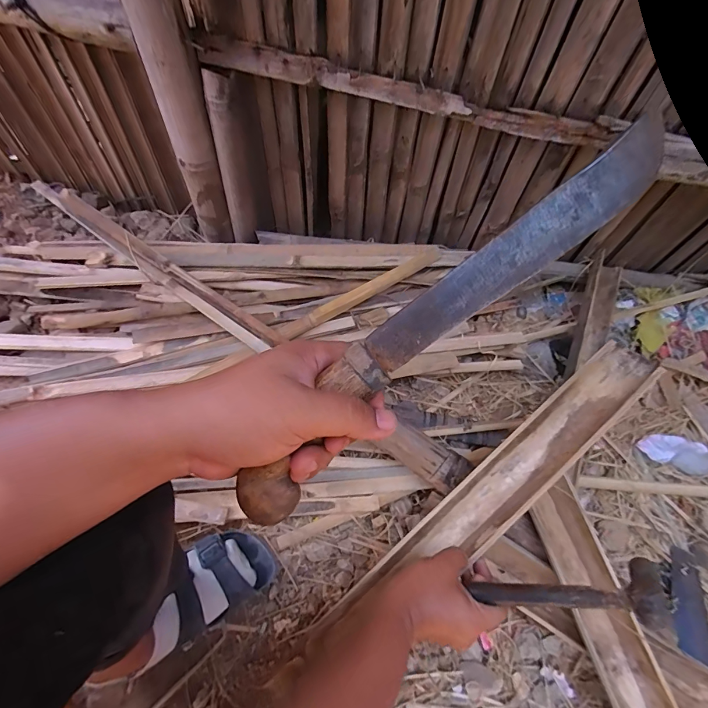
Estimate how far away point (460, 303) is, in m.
0.22
